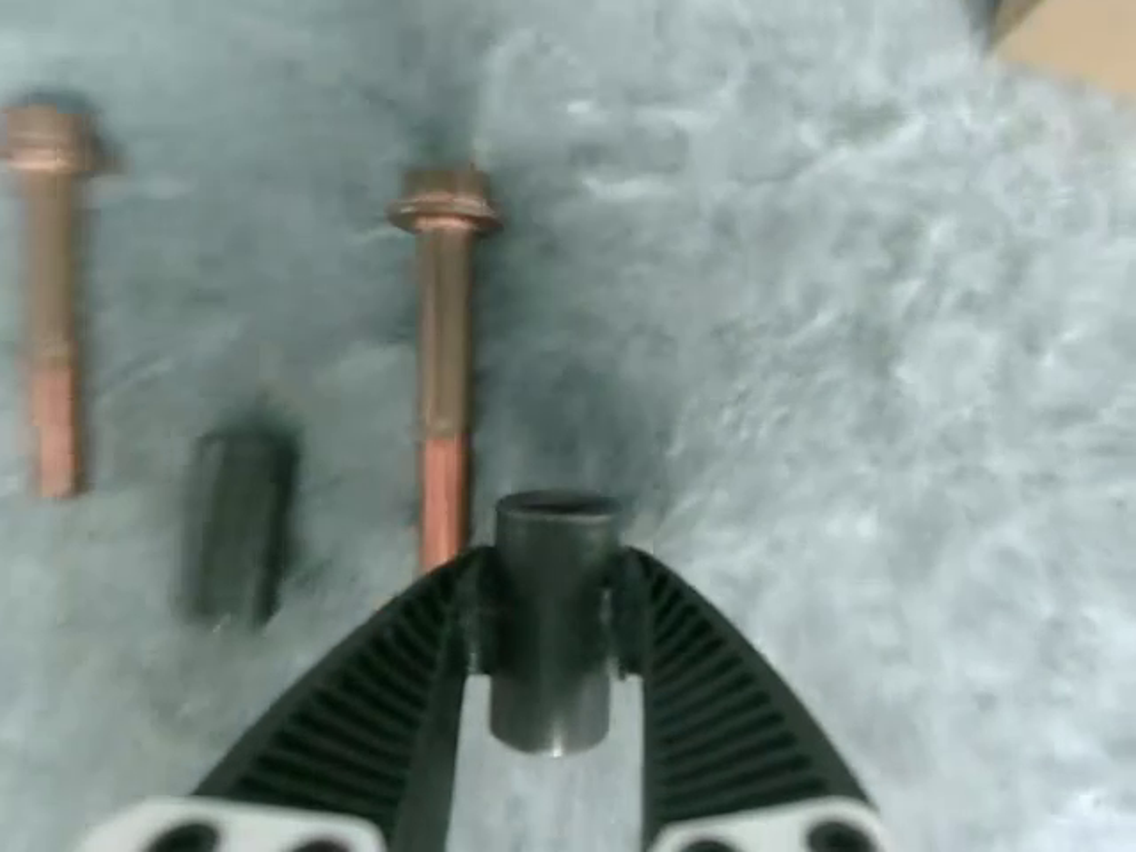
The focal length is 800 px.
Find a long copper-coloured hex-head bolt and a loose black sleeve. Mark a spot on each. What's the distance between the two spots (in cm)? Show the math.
Long copper-coloured hex-head bolt: pixel (442, 355), depth ≈ 15.1 cm
Loose black sleeve: pixel (242, 524), depth ≈ 15.4 cm
Offset across the image ≈ 5.0 cm
Depth offset = 15.4 - 15.1 = 0.3 cm
Straight-line distance = √(offset across the image² + depth offset²) = √(5.0² + 0.3²) = 5.0 cm
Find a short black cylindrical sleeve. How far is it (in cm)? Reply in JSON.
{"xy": [552, 613], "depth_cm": 11.3}
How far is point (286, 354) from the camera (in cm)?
16.2
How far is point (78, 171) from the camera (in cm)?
16.4
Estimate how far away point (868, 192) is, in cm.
14.8
